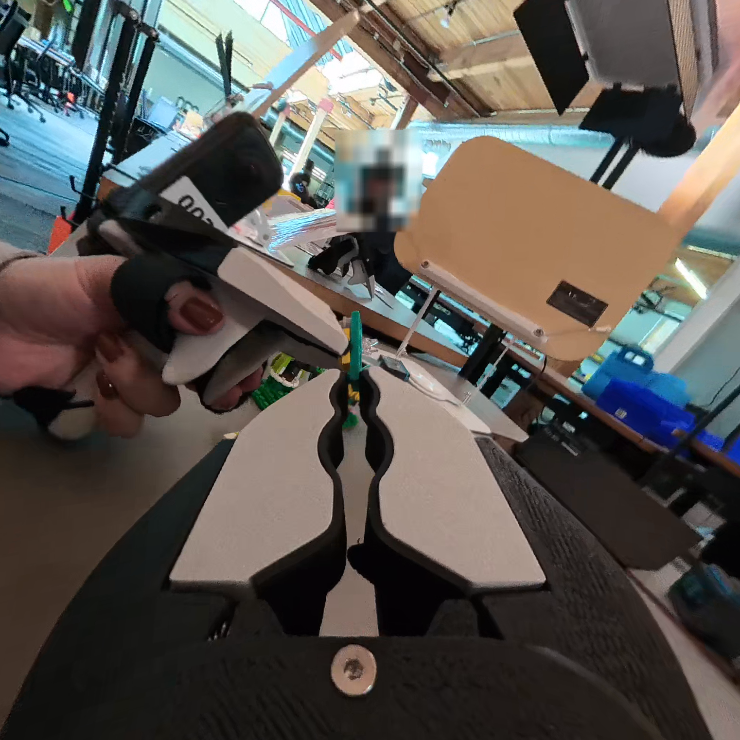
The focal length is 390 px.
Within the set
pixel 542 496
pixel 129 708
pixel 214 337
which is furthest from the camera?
pixel 214 337

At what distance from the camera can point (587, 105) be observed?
4645 millimetres

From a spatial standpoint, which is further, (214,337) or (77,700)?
(214,337)

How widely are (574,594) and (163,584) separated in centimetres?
6.6

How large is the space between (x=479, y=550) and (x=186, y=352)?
0.430ft

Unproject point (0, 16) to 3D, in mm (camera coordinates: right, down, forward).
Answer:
(-2982, -2817, 3295)

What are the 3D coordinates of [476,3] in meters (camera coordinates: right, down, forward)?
(1.133, -3.868, 4.552)

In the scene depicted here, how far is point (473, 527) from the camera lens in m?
0.07

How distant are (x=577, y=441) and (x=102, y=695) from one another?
70.0 centimetres

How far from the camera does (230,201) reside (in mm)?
234

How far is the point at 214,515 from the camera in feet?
0.24

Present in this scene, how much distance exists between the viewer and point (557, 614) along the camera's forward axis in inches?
2.27

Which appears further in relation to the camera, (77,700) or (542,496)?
(542,496)

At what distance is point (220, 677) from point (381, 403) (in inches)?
2.82

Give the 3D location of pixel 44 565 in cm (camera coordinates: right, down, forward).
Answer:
(-12.2, 7.4, 13.8)

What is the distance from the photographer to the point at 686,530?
0.49 meters

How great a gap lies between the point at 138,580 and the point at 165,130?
5075 millimetres

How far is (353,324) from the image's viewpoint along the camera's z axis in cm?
15.4

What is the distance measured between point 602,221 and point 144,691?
67.7cm

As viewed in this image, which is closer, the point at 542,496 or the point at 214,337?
the point at 542,496

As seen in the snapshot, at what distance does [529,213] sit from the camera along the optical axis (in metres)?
0.60

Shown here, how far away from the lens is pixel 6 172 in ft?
9.09

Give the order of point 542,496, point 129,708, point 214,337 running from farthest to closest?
point 214,337
point 542,496
point 129,708
